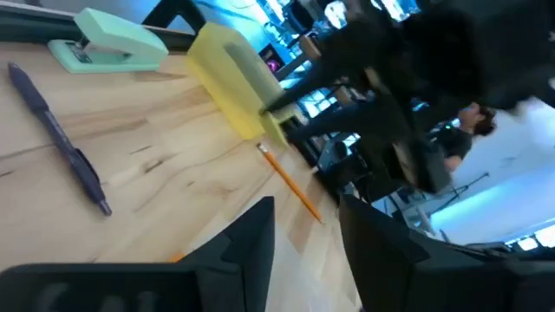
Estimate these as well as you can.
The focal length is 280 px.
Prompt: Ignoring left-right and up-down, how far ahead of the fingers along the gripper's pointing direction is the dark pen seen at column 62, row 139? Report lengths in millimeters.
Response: Roughly 107 mm ahead of the tips.

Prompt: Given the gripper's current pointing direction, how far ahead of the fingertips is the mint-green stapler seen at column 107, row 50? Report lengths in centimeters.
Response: Roughly 20.5 cm ahead of the tips.

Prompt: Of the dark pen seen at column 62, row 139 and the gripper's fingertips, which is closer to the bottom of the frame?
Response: The gripper's fingertips are nearer the bottom of the frame than the dark pen seen at column 62, row 139.

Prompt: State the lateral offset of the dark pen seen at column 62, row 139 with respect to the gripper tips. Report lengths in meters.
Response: Maybe 0.177 m left.

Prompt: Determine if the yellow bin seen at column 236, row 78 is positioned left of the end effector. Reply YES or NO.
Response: YES

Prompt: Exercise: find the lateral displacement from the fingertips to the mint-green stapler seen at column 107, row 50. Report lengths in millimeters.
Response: Best guess: 186 mm left.

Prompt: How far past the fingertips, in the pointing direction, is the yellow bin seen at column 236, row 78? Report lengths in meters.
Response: 0.344 m.

